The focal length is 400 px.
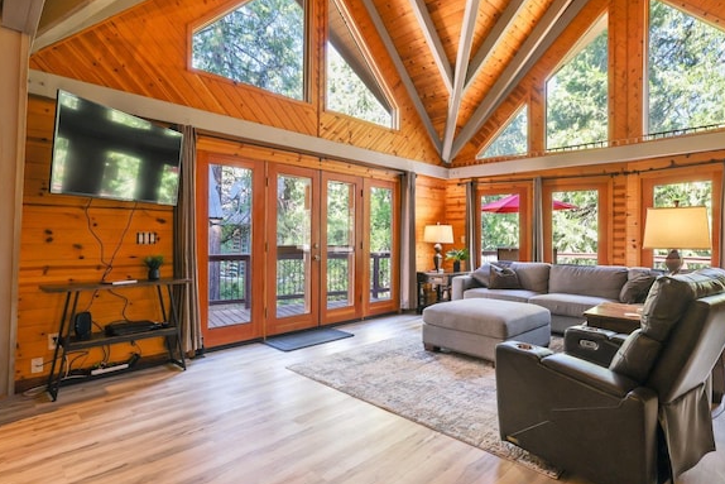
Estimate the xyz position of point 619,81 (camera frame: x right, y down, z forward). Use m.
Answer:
(3.65, -2.28, 5.65)

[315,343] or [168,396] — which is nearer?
[168,396]

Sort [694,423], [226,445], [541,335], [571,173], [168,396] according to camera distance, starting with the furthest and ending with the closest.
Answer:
[571,173] → [541,335] → [168,396] → [226,445] → [694,423]

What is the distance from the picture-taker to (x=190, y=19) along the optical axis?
165 inches

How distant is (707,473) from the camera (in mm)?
2041

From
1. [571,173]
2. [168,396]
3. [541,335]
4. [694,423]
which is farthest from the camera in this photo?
[571,173]

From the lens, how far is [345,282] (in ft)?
19.1

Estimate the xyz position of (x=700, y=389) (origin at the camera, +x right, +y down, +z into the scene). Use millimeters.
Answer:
(1770, 774, 2056)

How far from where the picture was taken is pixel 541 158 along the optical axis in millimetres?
6258

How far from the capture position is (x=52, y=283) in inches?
135

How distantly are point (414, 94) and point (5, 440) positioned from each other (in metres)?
6.29

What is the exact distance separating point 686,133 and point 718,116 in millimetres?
357

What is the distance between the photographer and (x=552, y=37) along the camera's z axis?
6.25m

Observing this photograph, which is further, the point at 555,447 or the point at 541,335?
the point at 541,335

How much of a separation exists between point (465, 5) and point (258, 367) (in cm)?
498

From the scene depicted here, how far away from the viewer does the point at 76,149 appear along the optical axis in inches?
122

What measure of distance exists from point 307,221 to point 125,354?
246 cm

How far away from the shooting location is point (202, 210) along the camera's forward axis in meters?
4.30

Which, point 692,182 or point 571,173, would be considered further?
point 571,173

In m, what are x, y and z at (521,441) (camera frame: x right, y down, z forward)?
(0.87, 1.09, 2.18)

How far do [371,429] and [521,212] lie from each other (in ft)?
16.6

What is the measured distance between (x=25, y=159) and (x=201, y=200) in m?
1.41

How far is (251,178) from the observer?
185 inches
